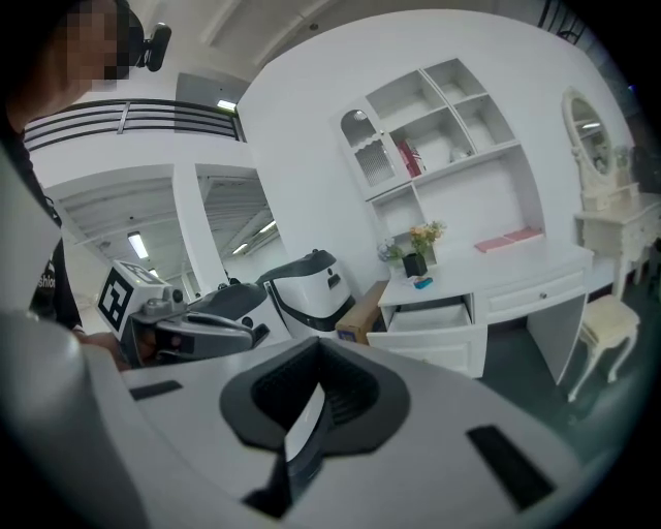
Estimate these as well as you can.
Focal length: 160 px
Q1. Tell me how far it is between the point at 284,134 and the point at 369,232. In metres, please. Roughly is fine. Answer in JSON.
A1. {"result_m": 1.4}

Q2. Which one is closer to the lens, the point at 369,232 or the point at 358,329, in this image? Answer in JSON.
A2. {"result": "point at 358,329"}

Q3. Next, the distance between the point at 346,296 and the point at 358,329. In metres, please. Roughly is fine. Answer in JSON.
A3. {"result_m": 0.5}

